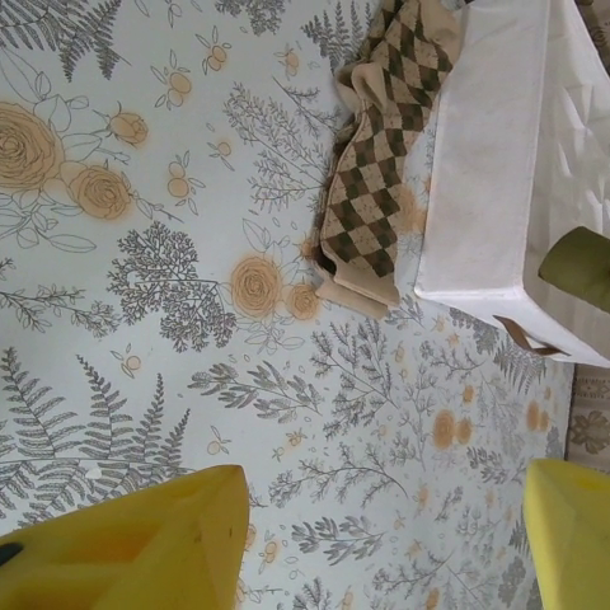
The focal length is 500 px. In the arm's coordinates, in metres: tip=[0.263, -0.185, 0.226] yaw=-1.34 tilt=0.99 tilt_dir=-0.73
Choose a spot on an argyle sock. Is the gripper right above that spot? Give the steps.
Argyle sock: at (380, 178)
Going straight down, the gripper lands at: (27, 398)
Offset right in the image: about 0.239 m
Offset up in the image: about 0.153 m
Image right, in the arm's axes = (cos(yaw), sin(yaw)) = (cos(-1.34), sin(-1.34)) = (0.229, -0.973)
Image up, in the arm's axes = (-sin(yaw), cos(yaw)) = (0.973, 0.229)
Move = offset right * image right + offset up * image up = 0.239 * (0.229, -0.973) + 0.153 * (0.973, 0.229) = (0.204, -0.198) m
New position = tip + move = (0.263, -0.185) + (0.204, -0.198) = (0.467, -0.383) m
Distance to move = sqrt(0.204^2 + (-0.198)^2) = 0.284 m
Lined up (within 0.02 m)? 0.284 >= 0.02, so no
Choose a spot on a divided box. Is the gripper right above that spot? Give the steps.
Divided box: at (501, 153)
Going straight down, the gripper lands at: (27, 398)
Offset right in the image: about 0.314 m
Offset up in the image: about 0.179 m
Image right, in the arm's axes = (cos(yaw), sin(yaw)) = (cos(-1.34), sin(-1.34)) = (0.229, -0.973)
Image up, in the arm's axes = (-sin(yaw), cos(yaw)) = (0.973, 0.229)
Move = offset right * image right + offset up * image up = 0.314 * (0.229, -0.973) + 0.179 * (0.973, 0.229) = (0.246, -0.265) m
New position = tip + move = (0.263, -0.185) + (0.246, -0.265) = (0.509, -0.450) m
Distance to move = sqrt(0.246^2 + (-0.265)^2) = 0.362 m
Lined up (within 0.02 m)? 0.362 >= 0.02, so no
